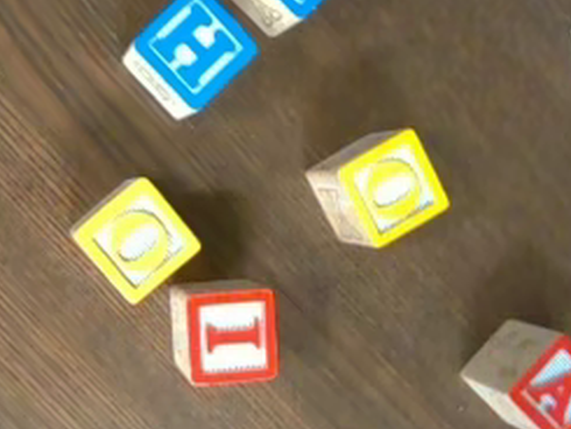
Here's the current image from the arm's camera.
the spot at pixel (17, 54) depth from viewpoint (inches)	10.0
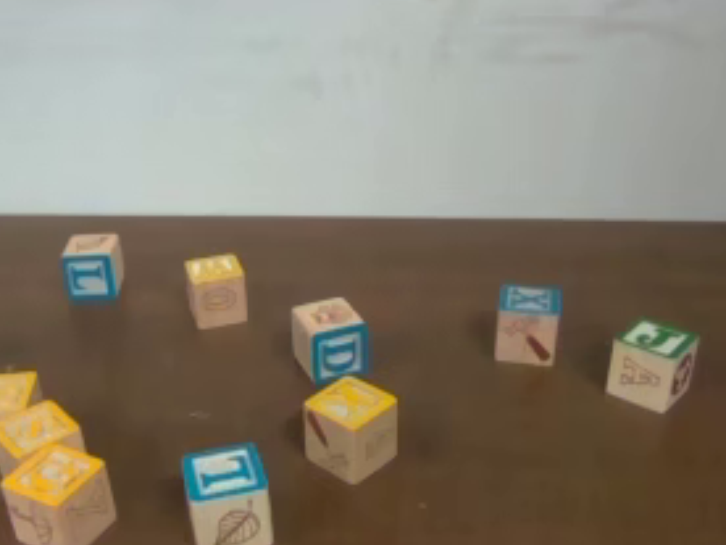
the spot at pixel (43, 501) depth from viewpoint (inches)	12.4
